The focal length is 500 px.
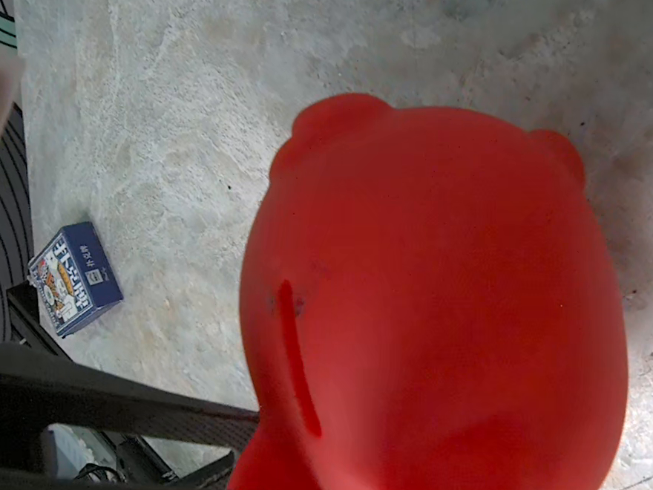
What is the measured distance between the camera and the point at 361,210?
0.347ft

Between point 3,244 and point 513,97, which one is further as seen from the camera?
point 3,244

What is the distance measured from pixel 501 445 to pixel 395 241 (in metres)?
0.044

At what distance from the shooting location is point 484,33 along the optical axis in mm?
168

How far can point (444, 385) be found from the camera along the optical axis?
9.7 cm

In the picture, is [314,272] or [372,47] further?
[372,47]

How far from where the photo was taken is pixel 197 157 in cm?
29.4

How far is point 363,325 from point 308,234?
0.023 meters

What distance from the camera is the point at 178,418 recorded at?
0.493ft

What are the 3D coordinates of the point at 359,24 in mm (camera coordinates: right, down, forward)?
(15, -81, 202)

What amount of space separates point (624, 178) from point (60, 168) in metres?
0.398

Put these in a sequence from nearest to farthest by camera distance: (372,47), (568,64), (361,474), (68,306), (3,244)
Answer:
(361,474), (568,64), (372,47), (68,306), (3,244)

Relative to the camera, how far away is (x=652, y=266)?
0.144 m

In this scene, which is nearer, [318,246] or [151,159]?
[318,246]

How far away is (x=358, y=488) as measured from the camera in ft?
0.339

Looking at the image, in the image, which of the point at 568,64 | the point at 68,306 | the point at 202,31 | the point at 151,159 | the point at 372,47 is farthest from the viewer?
the point at 68,306

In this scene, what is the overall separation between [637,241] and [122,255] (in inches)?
13.19

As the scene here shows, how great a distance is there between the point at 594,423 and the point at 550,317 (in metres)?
0.027

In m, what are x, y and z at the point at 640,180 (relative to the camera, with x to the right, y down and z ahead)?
(0.098, -0.019, 0.142)

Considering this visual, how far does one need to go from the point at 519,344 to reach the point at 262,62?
188 millimetres

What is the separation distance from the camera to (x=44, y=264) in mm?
434

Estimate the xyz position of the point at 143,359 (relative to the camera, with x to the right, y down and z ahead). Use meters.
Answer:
(-0.129, 0.079, 0.397)

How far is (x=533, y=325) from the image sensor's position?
3.85 inches
